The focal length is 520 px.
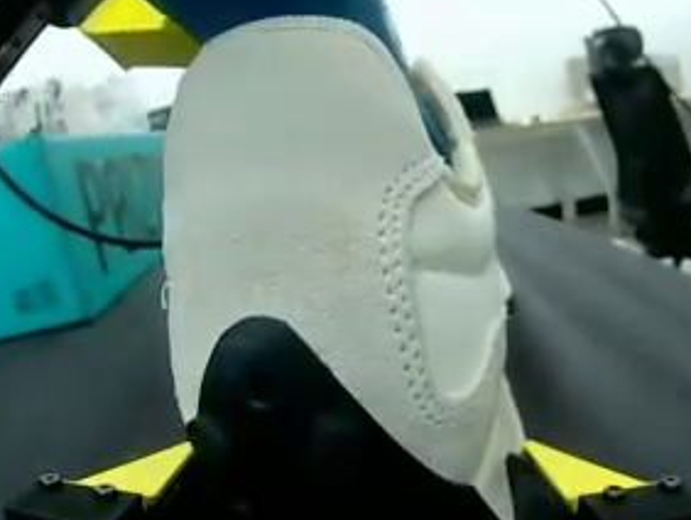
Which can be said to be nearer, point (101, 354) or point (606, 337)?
point (606, 337)

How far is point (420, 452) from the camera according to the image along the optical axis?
3.27 inches

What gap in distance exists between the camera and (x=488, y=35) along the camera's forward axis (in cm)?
302.9

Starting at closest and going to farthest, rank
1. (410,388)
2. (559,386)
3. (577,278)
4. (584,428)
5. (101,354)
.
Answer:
(410,388) < (584,428) < (559,386) < (577,278) < (101,354)

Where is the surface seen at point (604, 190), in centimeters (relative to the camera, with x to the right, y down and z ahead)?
(181.1, -49.5, 329.8)

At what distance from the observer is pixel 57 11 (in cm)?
16.4

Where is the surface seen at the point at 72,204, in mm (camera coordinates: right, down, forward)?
(-230, -46, 391)

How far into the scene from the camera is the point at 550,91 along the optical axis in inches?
122.87

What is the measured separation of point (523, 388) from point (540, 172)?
3.332 metres

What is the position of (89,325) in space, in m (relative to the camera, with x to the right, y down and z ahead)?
(-0.208, 0.052, 0.383)

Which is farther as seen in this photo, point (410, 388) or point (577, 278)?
point (577, 278)

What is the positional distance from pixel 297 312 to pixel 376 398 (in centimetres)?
1.9

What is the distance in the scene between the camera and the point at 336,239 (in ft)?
0.282

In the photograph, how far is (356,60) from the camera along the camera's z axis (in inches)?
3.54

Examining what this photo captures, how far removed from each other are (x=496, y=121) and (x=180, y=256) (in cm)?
300.3

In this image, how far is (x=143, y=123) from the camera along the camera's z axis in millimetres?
2806

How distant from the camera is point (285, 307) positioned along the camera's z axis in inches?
3.42

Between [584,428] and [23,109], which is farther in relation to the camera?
[23,109]

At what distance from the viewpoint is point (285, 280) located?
8.7cm

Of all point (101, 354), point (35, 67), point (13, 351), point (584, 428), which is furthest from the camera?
point (35, 67)

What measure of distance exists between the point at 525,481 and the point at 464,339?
3.1cm

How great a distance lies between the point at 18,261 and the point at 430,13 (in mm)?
3152

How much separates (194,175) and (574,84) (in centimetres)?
360.6
